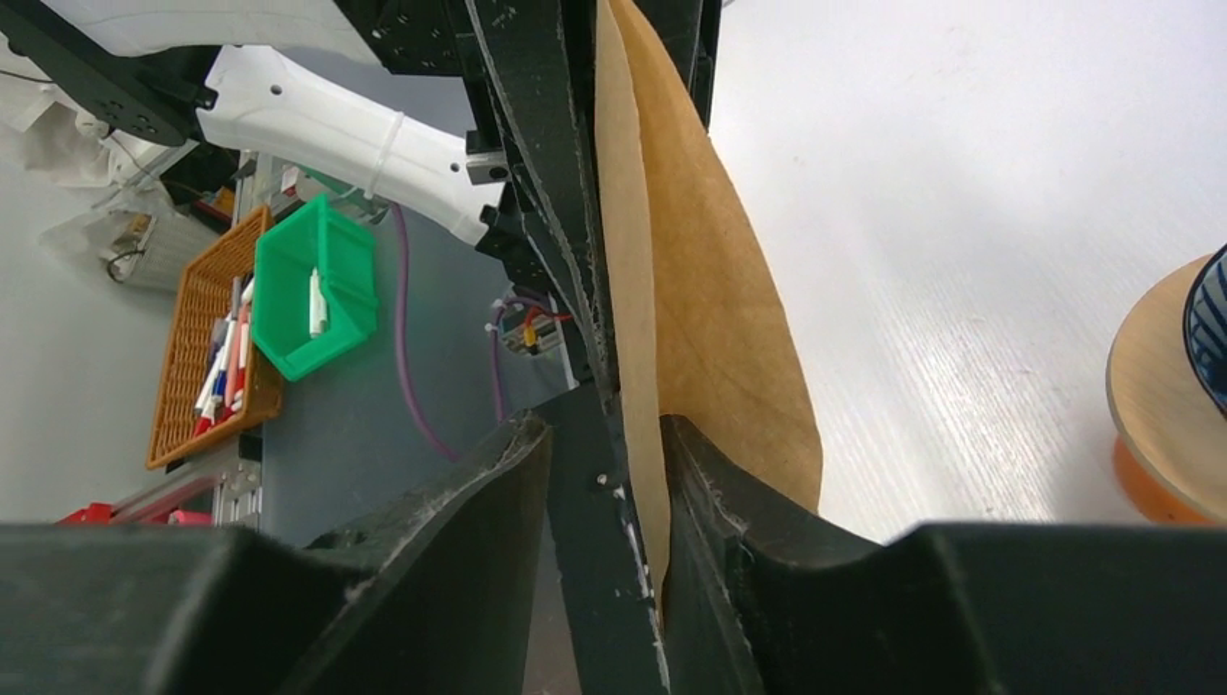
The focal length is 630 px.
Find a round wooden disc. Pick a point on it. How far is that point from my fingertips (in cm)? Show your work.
Where the fingertips would meet: at (598, 421), depth ~ 14.9 cm
Round wooden disc: at (1169, 419), depth ~ 23.8 cm
Forward = object depth - fingertip depth = 23.8 - 14.9 = 8.9 cm
Right of the fingertips ~ 21.9 cm
Down from the fingertips ~ 1.1 cm
Total distance = sqrt(forward**2 + right**2 + down**2) = sqrt(8.9**2 + 21.9**2 + 1.1**2) = 23.7 cm
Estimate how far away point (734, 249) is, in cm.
13.2
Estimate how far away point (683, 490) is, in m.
0.100
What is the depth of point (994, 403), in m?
0.393
